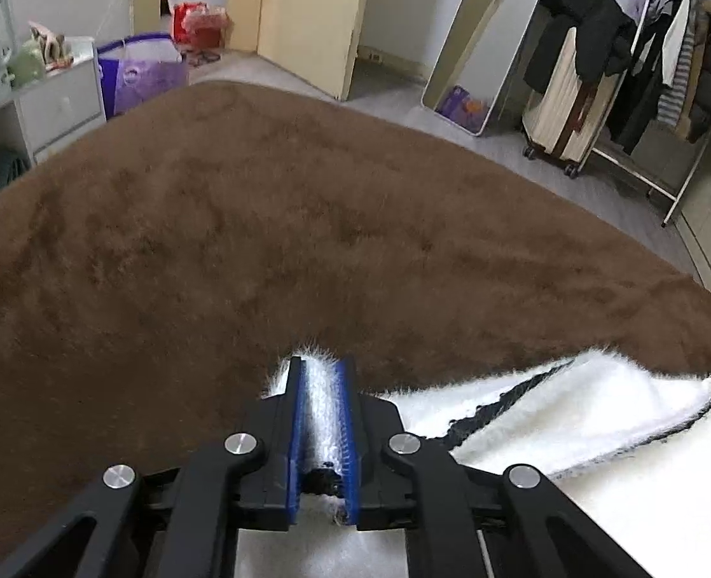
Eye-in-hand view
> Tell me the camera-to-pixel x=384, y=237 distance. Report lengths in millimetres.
Around 227 mm.
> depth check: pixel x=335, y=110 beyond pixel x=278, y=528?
Yes.
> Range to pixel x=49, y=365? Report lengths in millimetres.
Around 129 mm.
